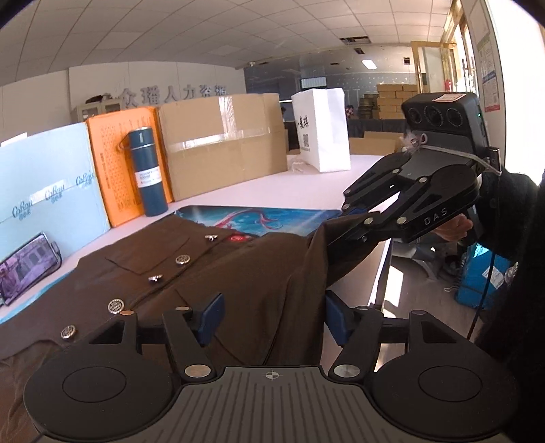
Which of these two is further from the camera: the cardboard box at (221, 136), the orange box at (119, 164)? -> the cardboard box
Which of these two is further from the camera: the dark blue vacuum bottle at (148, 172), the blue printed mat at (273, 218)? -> the dark blue vacuum bottle
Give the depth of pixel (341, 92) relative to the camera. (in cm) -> It's about 67.3 centimeters away.
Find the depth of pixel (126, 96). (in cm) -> Roughly 336.6 centimeters.
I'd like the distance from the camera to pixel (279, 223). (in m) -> Somewhere near 0.432 meters.
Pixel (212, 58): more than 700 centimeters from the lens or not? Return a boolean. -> False
